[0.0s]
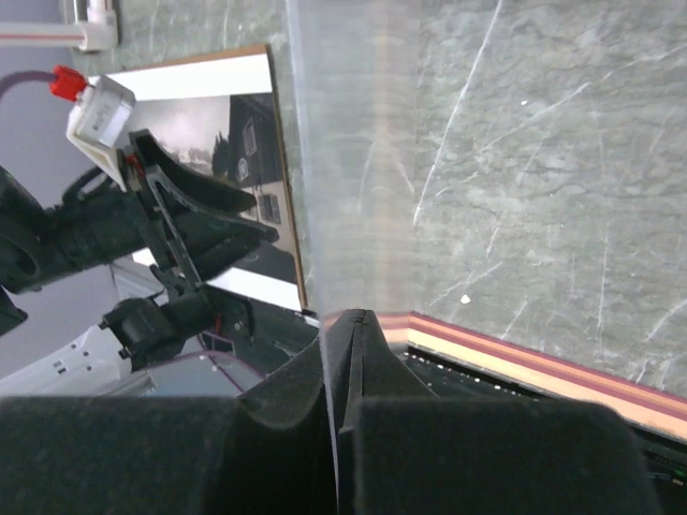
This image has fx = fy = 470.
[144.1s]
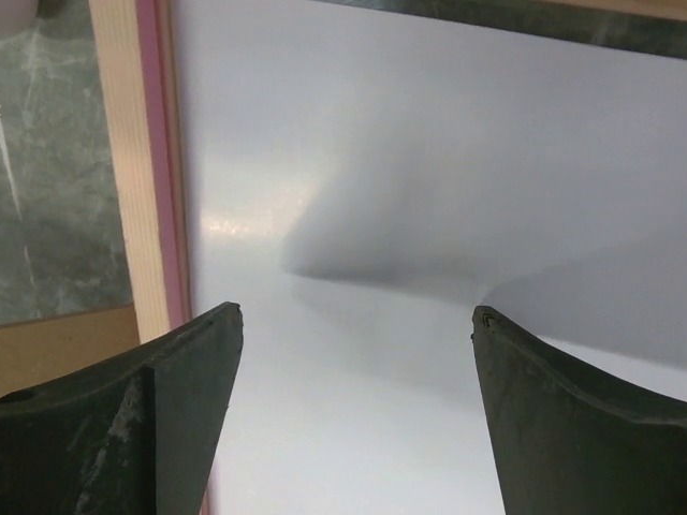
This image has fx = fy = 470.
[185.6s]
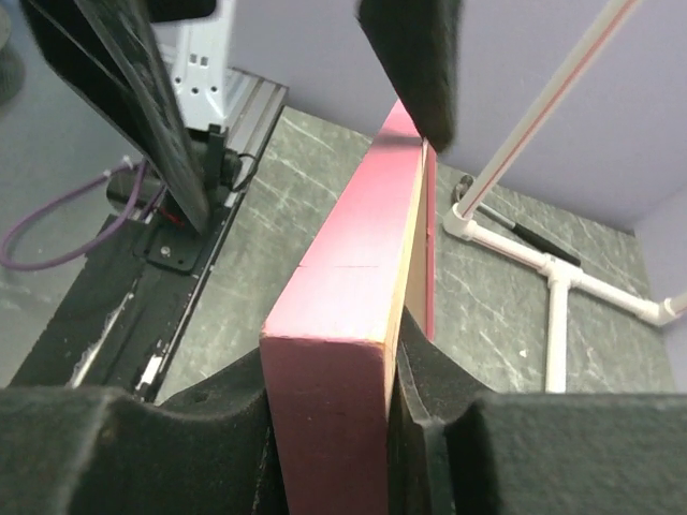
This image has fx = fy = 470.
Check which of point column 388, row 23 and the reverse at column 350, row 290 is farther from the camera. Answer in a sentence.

Point column 388, row 23 is the more distant one.

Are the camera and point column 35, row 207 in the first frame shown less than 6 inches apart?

no

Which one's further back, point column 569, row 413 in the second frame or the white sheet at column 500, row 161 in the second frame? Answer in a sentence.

I think the white sheet at column 500, row 161 in the second frame.

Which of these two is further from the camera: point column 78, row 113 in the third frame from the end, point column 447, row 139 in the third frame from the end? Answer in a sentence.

That's point column 447, row 139 in the third frame from the end.

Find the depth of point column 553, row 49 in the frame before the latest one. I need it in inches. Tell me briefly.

4.4 inches.

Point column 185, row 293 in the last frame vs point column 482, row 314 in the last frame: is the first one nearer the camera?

yes

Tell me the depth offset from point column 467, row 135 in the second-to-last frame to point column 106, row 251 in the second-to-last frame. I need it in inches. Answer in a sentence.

I'd say 3.3 inches.

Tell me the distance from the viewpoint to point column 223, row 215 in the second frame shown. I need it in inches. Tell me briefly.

About 6.8 inches from the camera.

